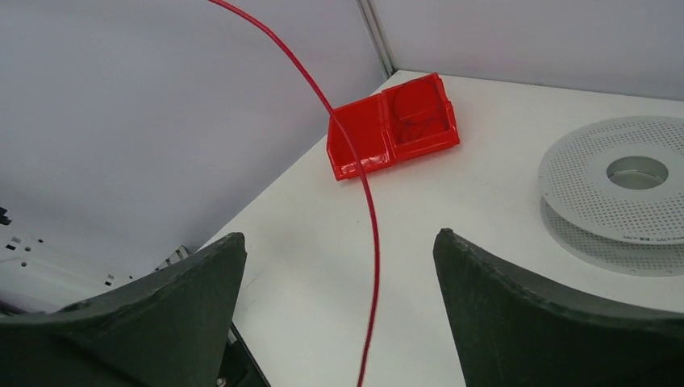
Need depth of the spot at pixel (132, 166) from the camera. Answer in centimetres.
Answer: Roughly 70.2 cm.
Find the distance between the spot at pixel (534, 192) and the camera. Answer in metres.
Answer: Roughly 0.513 m.
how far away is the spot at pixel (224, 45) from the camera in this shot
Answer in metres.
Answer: It's about 0.724 m away.
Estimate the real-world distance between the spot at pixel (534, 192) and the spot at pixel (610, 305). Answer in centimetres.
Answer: Just about 50.2 cm.
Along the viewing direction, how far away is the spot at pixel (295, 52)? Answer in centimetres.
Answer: I'd say 81.9 cm.
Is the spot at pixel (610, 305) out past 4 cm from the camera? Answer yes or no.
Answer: yes
